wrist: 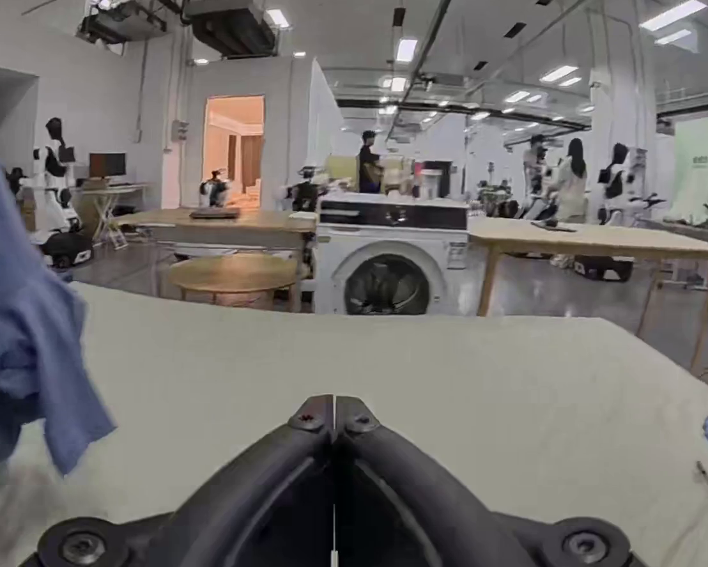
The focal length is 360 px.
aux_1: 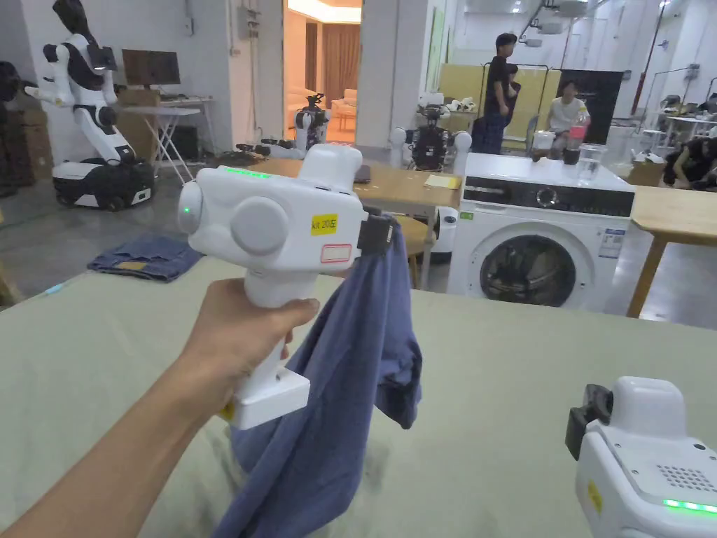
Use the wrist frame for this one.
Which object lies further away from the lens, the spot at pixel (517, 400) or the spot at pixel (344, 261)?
the spot at pixel (344, 261)

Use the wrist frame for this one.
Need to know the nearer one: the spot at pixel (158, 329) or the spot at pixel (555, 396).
the spot at pixel (555, 396)

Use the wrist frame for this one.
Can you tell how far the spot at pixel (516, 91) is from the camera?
7.067 m

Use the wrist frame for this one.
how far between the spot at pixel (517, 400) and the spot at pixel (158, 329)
0.777 m

